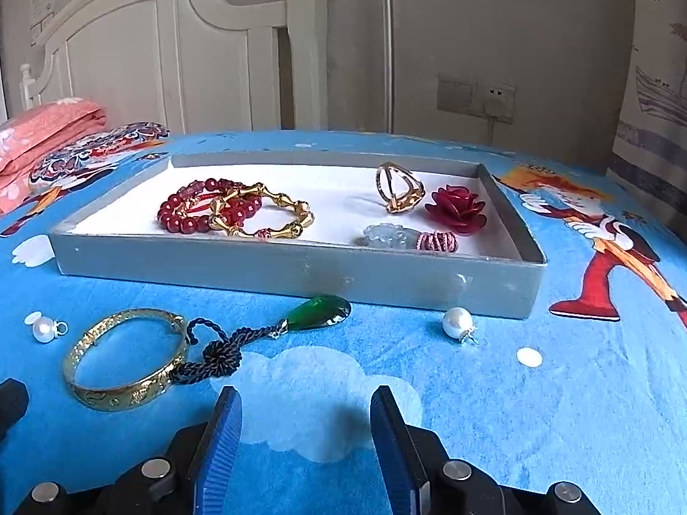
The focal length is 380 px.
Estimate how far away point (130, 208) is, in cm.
28.3
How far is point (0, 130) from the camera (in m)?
0.804
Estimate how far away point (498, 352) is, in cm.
15.2
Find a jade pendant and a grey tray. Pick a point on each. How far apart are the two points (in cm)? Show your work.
Jade pendant: at (324, 311), depth ≈ 17.2 cm
Grey tray: at (433, 280), depth ≈ 16.5 cm
Difference across the image ≈ 5.1 cm
Depth difference = 17.2 - 16.5 = 0.7 cm
Total distance = √(difference across the image² + depth difference²) = √(5.1² + 0.7²) = 5.1 cm
